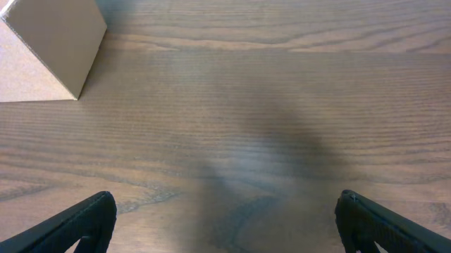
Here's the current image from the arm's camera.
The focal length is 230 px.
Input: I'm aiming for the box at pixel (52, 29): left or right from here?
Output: left
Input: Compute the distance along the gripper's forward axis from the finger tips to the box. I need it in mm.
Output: 158
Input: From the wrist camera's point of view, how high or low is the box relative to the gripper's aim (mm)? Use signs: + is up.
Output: 65
